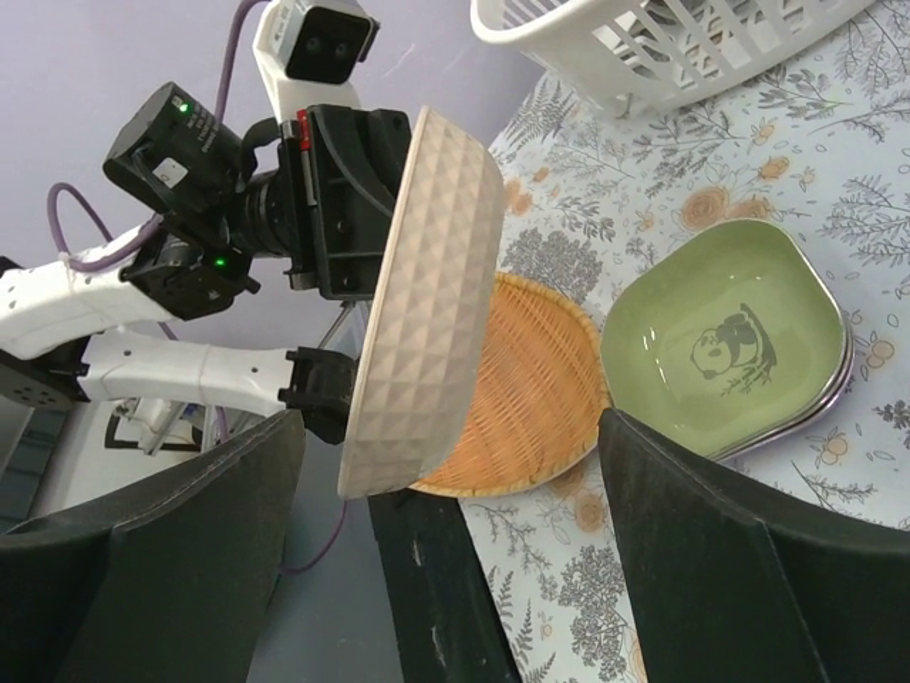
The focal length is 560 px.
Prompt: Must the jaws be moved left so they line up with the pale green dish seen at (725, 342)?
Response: no

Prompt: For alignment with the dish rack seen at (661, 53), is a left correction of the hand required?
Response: no

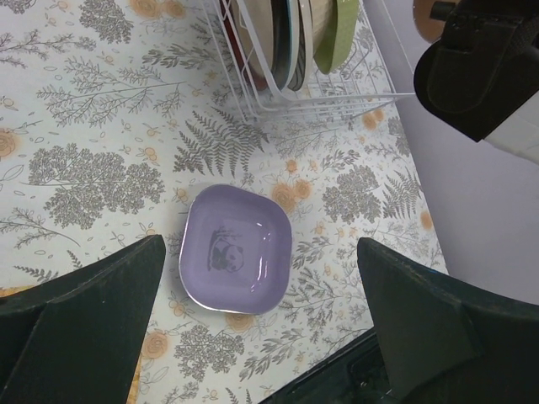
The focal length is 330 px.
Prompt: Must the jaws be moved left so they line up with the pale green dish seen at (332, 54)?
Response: no

